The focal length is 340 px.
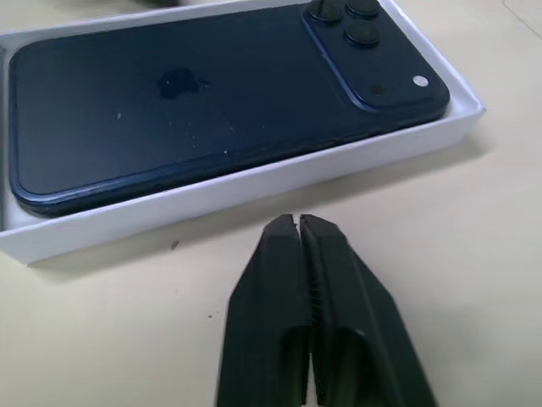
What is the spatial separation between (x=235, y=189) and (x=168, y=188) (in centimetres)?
2.2

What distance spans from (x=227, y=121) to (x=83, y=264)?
69mm

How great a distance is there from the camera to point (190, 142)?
0.115 metres

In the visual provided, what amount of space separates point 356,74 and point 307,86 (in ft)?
0.073

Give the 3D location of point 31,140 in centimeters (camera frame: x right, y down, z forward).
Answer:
(-7.9, -2.1, 11.1)

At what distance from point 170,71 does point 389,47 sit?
3.76 inches

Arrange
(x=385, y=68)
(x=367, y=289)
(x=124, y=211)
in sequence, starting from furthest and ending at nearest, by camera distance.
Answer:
(x=385, y=68), (x=124, y=211), (x=367, y=289)

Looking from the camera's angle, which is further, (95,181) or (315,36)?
(315,36)

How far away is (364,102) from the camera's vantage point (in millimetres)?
130

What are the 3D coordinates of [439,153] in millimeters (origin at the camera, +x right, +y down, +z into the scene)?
(77, -22, 147)

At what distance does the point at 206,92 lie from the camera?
4.93 inches

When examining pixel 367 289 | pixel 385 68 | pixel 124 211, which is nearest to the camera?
pixel 367 289

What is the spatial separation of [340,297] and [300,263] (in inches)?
0.48

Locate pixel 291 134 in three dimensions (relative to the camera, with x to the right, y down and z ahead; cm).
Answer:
(0.9, -2.5, 12.0)

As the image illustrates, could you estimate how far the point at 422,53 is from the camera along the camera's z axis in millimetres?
153

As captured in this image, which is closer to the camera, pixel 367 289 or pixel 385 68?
pixel 367 289

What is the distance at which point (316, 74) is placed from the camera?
0.137 m

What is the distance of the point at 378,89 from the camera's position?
134mm

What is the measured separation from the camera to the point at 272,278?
6.5cm

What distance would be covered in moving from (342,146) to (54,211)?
9.8 centimetres

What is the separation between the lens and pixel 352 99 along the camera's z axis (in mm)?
131

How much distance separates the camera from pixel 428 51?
15.1 cm
